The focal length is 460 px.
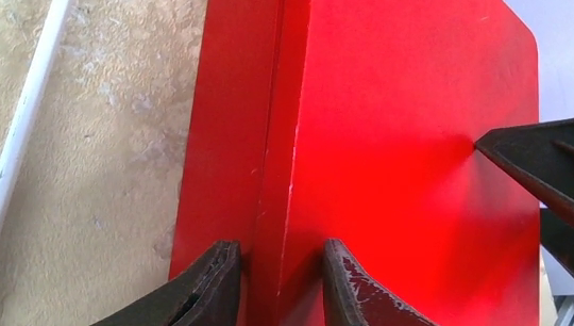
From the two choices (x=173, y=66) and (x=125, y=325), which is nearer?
(x=125, y=325)

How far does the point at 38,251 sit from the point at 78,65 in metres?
0.069

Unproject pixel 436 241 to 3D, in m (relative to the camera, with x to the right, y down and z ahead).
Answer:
(0.065, 0.034, 0.194)

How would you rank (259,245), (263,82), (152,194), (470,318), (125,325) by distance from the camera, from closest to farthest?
(125,325)
(259,245)
(263,82)
(152,194)
(470,318)

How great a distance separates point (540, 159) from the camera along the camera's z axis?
197 millimetres

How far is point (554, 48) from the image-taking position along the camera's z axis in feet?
1.366

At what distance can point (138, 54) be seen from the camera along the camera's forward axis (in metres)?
0.191

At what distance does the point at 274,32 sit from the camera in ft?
0.546

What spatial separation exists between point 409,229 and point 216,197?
0.077m

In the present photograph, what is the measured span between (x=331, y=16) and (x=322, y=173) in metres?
0.057

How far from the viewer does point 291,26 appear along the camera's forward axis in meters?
0.161

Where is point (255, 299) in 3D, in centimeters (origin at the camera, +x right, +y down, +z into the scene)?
(-0.9, 4.2, 13.9)

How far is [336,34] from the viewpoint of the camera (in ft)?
0.537

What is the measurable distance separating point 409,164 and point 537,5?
327 millimetres

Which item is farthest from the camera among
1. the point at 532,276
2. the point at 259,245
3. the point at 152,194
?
the point at 532,276

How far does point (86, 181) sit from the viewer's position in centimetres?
17.0

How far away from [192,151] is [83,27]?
0.063m

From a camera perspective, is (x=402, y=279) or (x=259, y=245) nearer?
(x=259, y=245)

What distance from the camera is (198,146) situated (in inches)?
7.50

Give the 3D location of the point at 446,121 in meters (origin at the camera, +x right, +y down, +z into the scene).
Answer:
(0.074, -0.019, 0.209)

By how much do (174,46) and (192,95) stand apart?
0.073 feet

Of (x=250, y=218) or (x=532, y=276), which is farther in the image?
(x=532, y=276)

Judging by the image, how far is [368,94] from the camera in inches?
6.77
